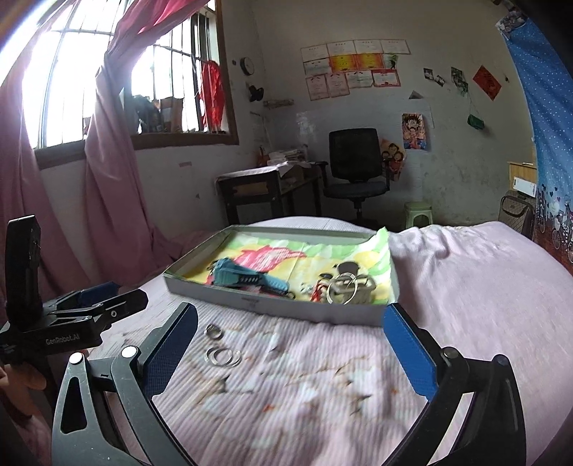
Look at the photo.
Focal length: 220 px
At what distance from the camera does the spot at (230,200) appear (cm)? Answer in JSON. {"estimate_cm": 126.3}
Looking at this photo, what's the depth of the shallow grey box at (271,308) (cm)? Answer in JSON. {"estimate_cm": 26.5}
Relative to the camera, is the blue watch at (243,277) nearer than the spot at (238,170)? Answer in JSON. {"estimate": true}
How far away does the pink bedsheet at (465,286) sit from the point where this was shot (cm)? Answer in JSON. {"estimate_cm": 26.7}
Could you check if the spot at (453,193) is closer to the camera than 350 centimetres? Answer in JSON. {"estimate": true}
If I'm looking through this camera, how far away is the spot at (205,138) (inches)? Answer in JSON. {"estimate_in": 44.7}
